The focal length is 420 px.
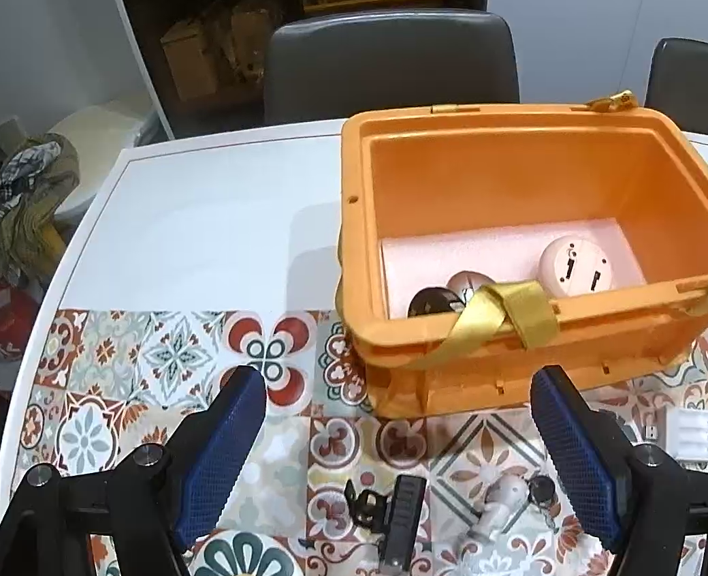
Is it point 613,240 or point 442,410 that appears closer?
point 442,410

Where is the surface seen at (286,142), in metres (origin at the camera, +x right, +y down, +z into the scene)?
(-0.094, -0.193, 0.533)

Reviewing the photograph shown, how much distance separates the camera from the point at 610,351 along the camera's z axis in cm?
27.3

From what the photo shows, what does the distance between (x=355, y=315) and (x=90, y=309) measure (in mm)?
373

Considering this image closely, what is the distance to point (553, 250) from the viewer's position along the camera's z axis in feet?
1.056

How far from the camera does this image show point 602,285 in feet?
1.003

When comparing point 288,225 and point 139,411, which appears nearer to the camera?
point 139,411

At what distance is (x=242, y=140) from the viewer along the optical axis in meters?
0.551

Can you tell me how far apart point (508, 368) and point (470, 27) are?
1.598ft

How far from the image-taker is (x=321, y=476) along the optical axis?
0.983 ft

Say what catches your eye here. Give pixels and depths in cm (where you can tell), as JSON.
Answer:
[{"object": "orange bin", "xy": [540, 363]}, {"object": "patterned tile mat", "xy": [143, 363], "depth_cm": 37.1}]

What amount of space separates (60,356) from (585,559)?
0.539 metres

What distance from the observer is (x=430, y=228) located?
391 mm

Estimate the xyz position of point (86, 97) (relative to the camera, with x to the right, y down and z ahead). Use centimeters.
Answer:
(-106.1, -70.0, 125.5)

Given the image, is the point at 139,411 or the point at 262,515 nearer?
the point at 262,515

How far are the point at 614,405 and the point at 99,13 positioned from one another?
164.1cm

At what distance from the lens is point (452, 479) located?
0.285 m

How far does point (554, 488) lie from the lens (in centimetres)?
26.2
